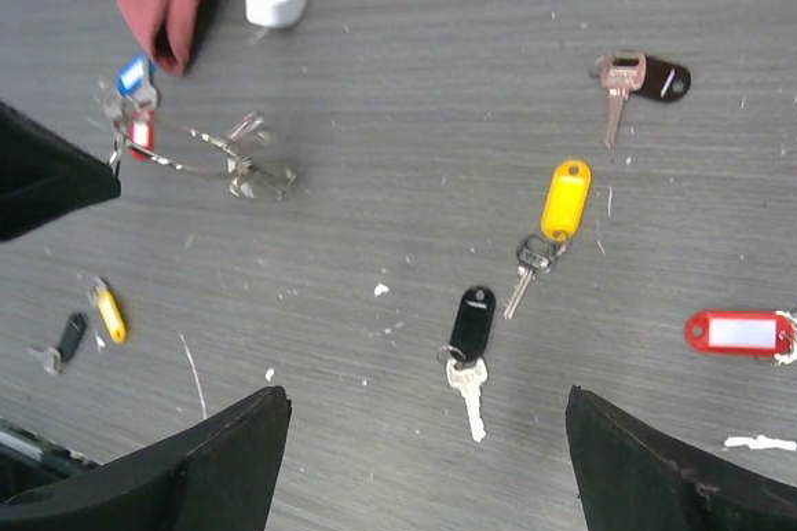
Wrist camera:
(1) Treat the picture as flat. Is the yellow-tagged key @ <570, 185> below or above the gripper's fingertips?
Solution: In the picture, the yellow-tagged key @ <570, 185> is above the gripper's fingertips.
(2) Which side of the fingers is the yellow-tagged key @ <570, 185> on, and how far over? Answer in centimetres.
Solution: To line the gripper up with the yellow-tagged key @ <570, 185>, it needs to move 8.2 centimeters right.
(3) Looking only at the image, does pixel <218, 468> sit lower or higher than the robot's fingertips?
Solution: In the image, pixel <218, 468> appears lower than the robot's fingertips.
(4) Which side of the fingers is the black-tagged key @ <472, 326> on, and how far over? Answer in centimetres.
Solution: To line the gripper up with the black-tagged key @ <472, 326>, it needs to move 2.6 centimeters right.
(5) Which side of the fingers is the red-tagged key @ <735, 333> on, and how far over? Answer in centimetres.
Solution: To line the gripper up with the red-tagged key @ <735, 333>, it needs to move 15.6 centimeters right.
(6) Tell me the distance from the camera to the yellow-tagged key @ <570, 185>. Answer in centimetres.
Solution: The yellow-tagged key @ <570, 185> sits 31.4 centimeters from the camera.
